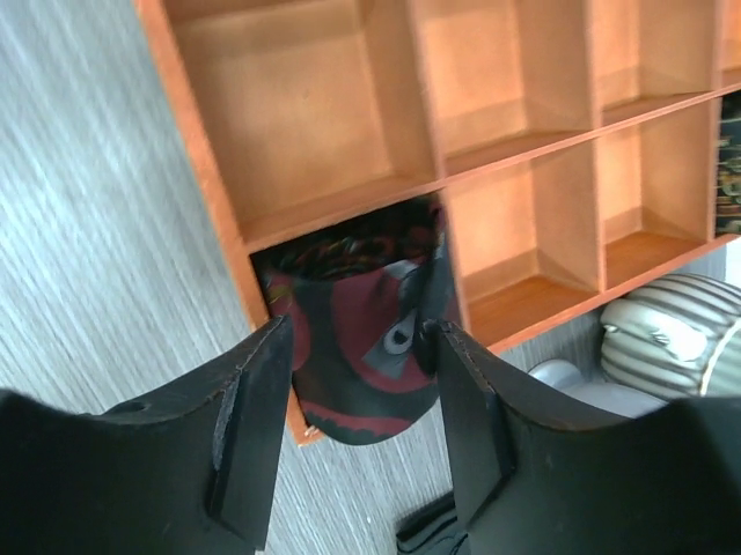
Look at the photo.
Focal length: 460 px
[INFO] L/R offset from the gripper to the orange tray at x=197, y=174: 54 millimeters left.
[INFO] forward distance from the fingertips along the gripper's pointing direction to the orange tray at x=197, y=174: 38 millimeters.
